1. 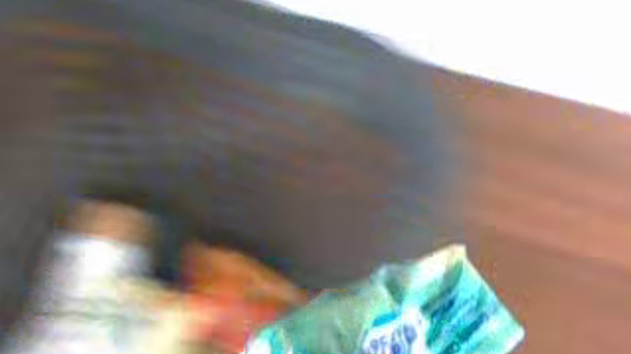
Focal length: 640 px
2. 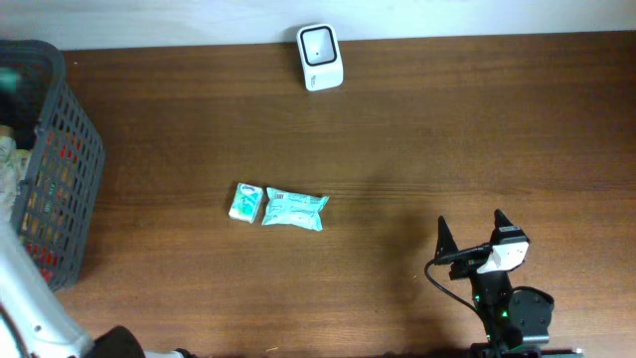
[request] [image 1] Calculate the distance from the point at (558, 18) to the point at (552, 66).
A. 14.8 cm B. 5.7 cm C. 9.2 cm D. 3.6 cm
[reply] B.
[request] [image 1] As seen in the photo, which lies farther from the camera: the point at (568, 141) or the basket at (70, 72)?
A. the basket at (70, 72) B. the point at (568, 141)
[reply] B.
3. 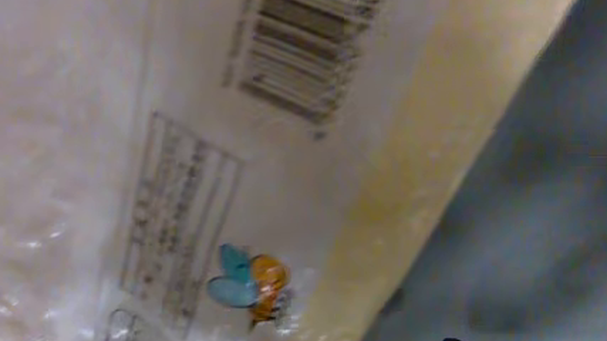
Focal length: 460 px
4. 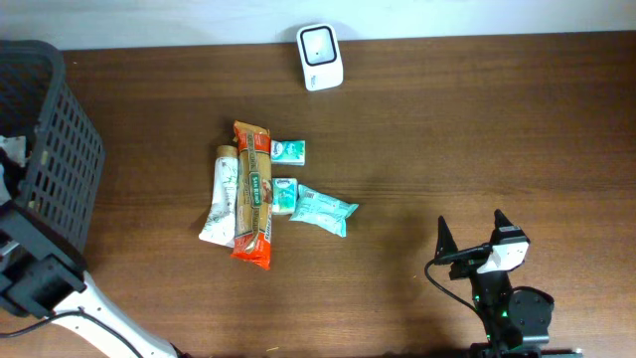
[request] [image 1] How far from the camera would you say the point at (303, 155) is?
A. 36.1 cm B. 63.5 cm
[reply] A.
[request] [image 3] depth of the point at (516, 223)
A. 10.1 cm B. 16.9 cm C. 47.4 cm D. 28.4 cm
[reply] A.
